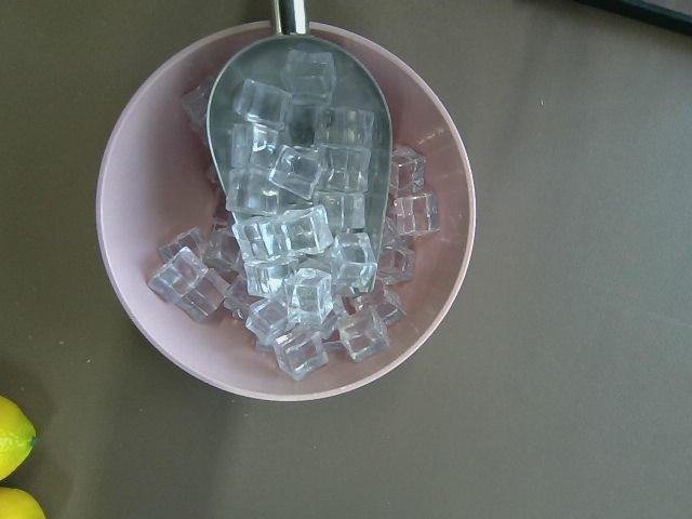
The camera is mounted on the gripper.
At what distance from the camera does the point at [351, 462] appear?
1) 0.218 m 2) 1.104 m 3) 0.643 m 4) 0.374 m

4)

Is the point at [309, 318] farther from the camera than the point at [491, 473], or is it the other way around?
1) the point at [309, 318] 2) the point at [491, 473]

2)

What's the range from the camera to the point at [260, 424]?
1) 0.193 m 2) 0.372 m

2)

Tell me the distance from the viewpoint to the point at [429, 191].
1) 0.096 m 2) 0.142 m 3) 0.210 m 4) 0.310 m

4)

